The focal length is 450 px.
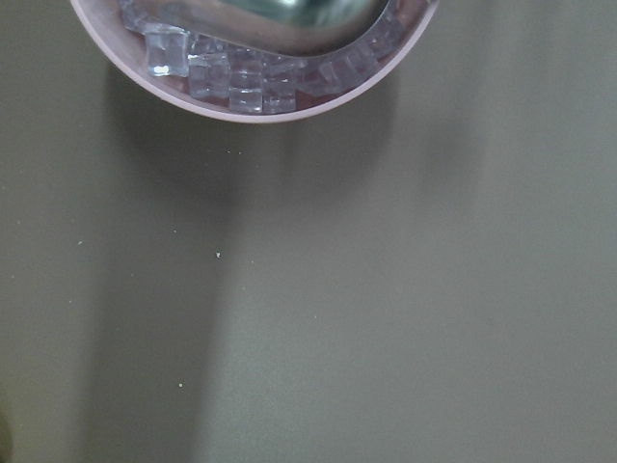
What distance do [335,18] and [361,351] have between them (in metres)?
0.224

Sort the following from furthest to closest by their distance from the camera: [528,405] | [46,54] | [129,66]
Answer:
[528,405] → [46,54] → [129,66]

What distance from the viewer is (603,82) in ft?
1.067

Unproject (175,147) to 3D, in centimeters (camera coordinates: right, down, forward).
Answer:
(-9.5, -5.9, 31.8)

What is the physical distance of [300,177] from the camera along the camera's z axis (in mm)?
322

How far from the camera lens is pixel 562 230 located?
1.079ft

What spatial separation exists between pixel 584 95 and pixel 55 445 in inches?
18.28

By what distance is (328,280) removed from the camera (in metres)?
0.325

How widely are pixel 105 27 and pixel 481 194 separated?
26.4cm

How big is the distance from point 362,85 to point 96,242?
0.218 m

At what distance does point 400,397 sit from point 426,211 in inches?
5.48

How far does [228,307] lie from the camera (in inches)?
12.76

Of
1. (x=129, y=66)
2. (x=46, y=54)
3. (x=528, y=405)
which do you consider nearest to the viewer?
(x=129, y=66)

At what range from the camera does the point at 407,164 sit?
1.061ft

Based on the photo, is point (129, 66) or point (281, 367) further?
point (281, 367)

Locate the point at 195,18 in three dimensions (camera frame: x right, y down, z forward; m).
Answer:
(-0.062, -0.114, 0.240)

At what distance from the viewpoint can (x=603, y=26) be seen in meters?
0.323

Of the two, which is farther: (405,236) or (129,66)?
(405,236)

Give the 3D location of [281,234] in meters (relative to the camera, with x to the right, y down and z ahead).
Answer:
(-0.021, 0.003, 0.323)

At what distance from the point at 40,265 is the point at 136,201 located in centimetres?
8.3

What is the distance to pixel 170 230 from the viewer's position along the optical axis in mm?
320

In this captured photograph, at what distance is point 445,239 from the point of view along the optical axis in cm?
32.7
